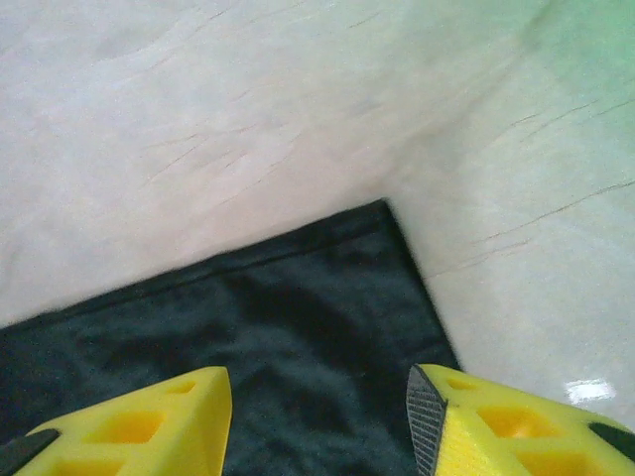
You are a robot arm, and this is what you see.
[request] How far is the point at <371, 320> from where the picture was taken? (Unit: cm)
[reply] Estimated at 17.0 cm.
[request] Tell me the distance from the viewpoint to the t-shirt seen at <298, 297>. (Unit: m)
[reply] Estimated at 0.176 m.
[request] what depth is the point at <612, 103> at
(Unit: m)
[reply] I'd say 0.136 m.
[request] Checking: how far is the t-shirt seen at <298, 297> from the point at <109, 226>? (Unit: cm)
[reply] It comes to 10.7 cm.
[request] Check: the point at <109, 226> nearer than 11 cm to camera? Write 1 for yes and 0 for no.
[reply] 0
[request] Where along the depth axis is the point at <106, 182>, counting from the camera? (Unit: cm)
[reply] Maybe 19.7 cm.
